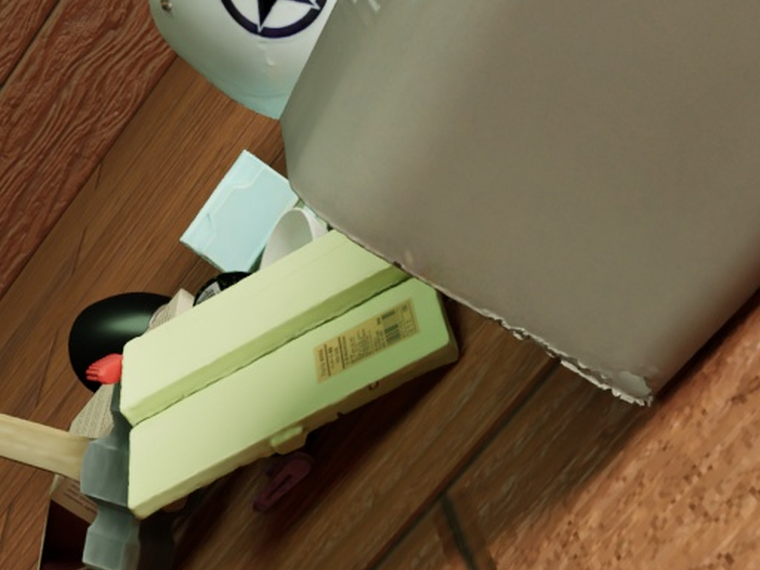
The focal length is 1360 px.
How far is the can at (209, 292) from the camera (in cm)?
78.6
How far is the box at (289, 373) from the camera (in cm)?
71.0
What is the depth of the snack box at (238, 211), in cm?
96.6
